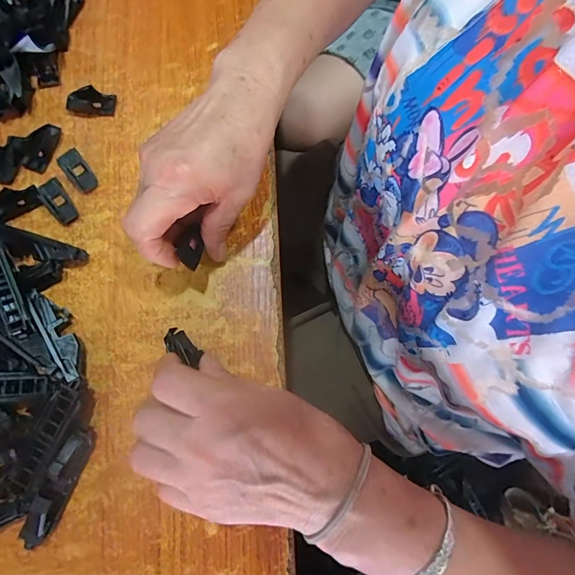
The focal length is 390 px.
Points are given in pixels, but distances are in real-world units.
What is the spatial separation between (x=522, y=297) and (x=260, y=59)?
209 mm

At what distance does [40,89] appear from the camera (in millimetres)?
345

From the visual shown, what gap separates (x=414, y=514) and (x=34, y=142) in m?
0.388

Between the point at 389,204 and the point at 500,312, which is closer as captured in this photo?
the point at 500,312

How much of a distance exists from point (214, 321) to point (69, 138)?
0.669 feet

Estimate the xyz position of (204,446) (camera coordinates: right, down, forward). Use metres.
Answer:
(-0.044, 0.084, 0.207)

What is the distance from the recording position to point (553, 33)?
0.167 meters

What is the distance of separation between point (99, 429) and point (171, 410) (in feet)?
0.327

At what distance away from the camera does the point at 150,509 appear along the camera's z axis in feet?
0.883

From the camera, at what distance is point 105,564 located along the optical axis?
0.262 meters

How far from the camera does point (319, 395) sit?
1.355 ft

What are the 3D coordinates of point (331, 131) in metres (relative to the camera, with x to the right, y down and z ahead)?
(0.065, -0.229, 0.575)

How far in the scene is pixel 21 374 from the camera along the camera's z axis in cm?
27.6

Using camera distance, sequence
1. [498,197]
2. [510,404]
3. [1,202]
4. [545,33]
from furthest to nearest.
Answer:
[1,202], [510,404], [498,197], [545,33]

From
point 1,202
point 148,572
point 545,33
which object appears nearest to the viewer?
point 545,33

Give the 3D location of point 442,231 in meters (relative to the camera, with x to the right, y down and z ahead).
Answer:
(0.091, -0.033, 0.230)

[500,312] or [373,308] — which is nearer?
[500,312]

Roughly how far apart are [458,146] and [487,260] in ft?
0.207

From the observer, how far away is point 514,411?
22.2 centimetres

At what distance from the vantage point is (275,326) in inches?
11.59

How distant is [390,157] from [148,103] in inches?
8.66

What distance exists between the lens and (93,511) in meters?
0.269

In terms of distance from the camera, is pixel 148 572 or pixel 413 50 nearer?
pixel 413 50
